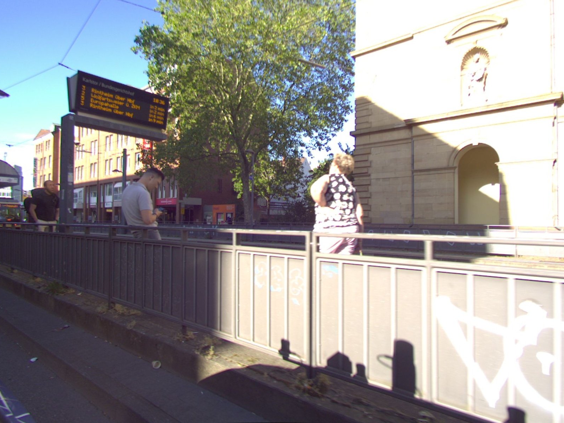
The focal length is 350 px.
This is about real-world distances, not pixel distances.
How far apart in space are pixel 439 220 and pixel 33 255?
16.4 m

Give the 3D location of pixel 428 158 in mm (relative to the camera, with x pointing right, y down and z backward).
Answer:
(7253, -2547, -17592)

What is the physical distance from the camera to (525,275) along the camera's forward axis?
8.62 m

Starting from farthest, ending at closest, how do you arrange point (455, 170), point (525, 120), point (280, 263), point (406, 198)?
point (406, 198) → point (455, 170) → point (525, 120) → point (280, 263)

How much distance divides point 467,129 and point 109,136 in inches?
1804

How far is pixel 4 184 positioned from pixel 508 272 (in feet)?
51.1

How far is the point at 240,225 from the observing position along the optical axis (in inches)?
105

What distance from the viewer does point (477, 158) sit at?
1943 centimetres

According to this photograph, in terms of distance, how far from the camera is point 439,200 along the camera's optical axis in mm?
17253

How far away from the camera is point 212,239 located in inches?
774

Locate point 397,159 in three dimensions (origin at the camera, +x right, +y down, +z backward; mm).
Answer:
(6140, -2686, -18886)

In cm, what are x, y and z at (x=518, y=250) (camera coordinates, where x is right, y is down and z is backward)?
(693, 112, -1052)

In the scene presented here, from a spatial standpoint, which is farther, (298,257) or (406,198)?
(406,198)

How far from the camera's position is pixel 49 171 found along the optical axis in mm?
63487

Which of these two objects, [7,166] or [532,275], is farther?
[7,166]

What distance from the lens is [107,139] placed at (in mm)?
49008

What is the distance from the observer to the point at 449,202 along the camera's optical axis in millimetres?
16973

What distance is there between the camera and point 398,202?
18.9 meters

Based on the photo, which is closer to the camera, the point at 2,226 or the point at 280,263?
the point at 2,226

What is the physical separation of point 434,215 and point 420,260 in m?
8.08

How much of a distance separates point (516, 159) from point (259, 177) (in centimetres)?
2839

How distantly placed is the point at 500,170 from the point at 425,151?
3.36 metres

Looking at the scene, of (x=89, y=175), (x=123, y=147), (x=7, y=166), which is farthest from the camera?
(x=89, y=175)
